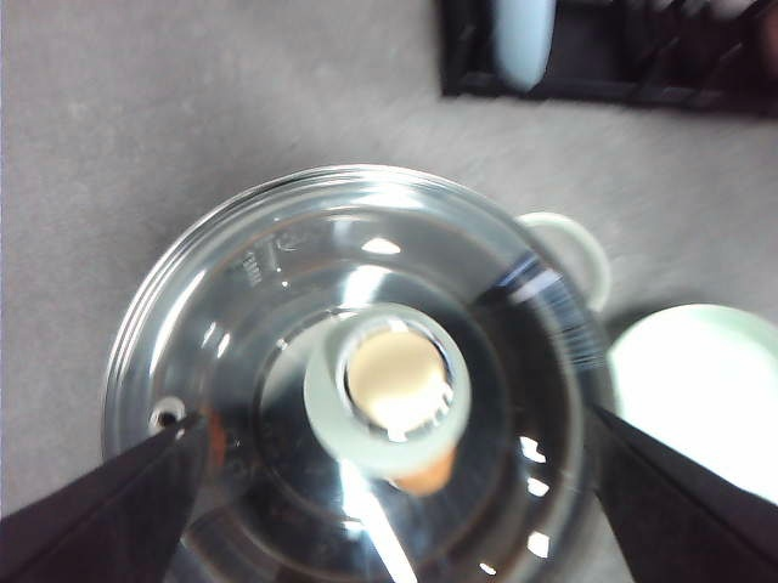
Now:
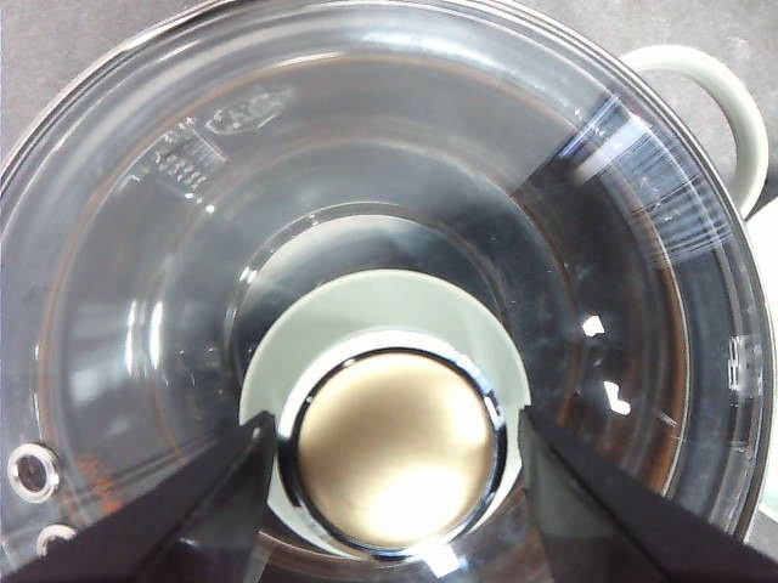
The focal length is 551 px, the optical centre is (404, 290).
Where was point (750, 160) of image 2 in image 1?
[599, 277]
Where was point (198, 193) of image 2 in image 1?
[257, 288]
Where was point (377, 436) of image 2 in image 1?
[387, 369]
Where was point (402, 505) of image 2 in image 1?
[399, 406]
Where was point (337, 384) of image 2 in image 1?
[368, 342]
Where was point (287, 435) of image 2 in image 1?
[341, 367]
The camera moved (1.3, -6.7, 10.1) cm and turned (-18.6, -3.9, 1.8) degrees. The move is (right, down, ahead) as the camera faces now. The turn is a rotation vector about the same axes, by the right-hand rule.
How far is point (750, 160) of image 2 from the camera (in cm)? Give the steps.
Same point in image 1: (599, 277)
Lens distortion: small
Corrected for the turn = (599, 277) rotated by (18.6, 3.9, -1.8) degrees = (654, 79)
Shift in x = 654 - 750 = -96 px
Pixels from centre = 654 - 404 = 250 px
Depth = (focal length × move right - pixels from centre × move ahead) / shift = (551 × 1.3 - 250 × 10.1) / (-96) = (716.3 - 2525) / (-96) = -1808.7 / (-96) = 18.8 cm
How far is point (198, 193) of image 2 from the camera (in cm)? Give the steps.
Same point in image 1: (257, 288)
Lens distortion: small
Corrected for the turn = (257, 288) rotated by (18.6, 3.9, -1.8) degrees = (287, 108)
Shift in x = 287 - 198 = 89 px
Pixels from centre = 287 - 404 = -117 px
Depth = (focal length × move right - pixels from centre × move ahead) / shift = (551 × 1.3 - (-117) × 10.1) / 89 = (716.3 - (-1181.7)) / 89 = 1898 / 89 = 21.3 cm
